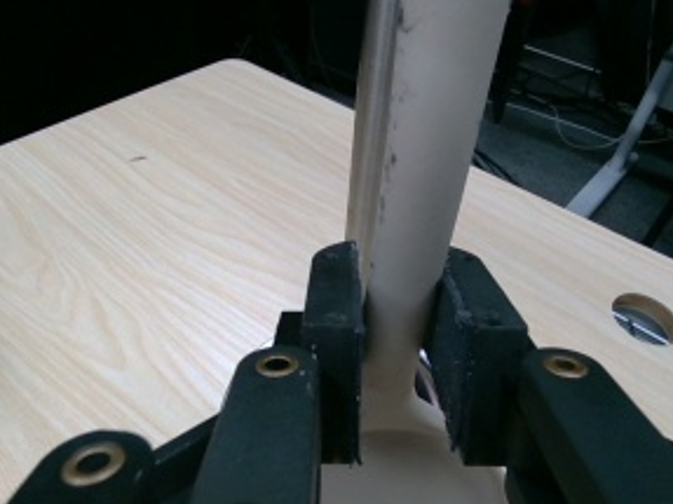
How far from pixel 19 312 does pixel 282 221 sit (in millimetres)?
202

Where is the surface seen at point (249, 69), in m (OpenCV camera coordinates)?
(-0.106, -0.225, 0.630)

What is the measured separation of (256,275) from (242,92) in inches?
11.30

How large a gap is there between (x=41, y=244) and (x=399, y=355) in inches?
15.43

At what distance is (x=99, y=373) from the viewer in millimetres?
323

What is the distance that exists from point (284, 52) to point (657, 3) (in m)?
1.116

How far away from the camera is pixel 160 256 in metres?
0.399

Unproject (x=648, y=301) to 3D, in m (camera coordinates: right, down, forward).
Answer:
(0.247, 0.039, 0.395)

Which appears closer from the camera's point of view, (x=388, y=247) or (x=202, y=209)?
(x=388, y=247)

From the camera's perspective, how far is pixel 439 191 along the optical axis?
78mm

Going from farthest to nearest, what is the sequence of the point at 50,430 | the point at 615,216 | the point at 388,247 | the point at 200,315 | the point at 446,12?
the point at 615,216
the point at 200,315
the point at 50,430
the point at 388,247
the point at 446,12

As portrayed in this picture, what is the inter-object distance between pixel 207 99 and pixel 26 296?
30.0 cm

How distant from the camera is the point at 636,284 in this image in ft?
1.323

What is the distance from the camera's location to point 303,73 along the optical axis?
1.705 m

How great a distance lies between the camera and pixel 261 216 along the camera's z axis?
1.434ft

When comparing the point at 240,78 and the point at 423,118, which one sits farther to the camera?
the point at 240,78

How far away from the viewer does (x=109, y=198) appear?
44.4cm

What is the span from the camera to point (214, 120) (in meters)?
0.542

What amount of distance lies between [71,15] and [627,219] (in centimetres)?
149.8

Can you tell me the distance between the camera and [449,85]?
0.068 m

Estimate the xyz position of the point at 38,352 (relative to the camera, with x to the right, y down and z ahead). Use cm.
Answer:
(-19.2, 6.5, 33.2)

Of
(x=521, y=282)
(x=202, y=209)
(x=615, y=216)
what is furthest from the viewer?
(x=615, y=216)

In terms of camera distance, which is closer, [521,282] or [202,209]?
[521,282]
